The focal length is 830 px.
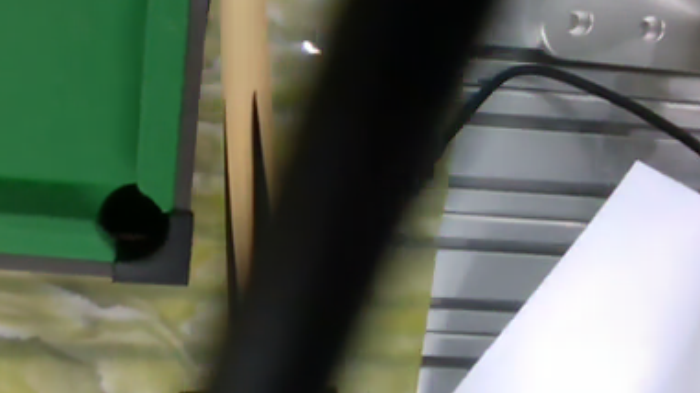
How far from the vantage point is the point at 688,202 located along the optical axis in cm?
45.3

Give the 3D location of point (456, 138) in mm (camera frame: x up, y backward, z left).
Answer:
(35, -513, -64)

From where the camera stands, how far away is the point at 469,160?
1.699ft

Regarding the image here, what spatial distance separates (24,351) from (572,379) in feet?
1.05

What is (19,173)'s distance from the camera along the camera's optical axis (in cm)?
40.3

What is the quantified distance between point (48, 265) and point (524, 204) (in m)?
0.29

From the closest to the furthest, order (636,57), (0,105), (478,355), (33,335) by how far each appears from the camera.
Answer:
1. (0,105)
2. (33,335)
3. (636,57)
4. (478,355)

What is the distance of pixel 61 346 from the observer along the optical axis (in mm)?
486

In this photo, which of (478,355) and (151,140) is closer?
(151,140)

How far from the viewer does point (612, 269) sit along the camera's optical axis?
465mm

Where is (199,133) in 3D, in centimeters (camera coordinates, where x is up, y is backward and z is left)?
(3.7, -47.4, 8.7)

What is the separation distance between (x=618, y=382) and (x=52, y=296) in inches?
13.11

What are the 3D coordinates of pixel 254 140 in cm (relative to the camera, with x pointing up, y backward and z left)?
(1.2, -17.3, 2.0)

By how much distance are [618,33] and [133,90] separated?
0.939 feet

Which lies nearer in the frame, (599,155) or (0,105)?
(0,105)

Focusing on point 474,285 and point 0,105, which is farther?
point 474,285

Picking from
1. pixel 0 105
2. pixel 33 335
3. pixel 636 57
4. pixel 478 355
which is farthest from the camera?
pixel 478 355

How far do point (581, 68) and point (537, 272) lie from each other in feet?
0.43

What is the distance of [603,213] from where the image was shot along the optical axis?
0.45 meters

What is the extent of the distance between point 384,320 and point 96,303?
0.589ft

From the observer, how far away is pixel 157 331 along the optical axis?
0.50 metres

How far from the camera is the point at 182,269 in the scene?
16.28 inches

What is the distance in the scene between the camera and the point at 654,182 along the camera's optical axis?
44.5 cm
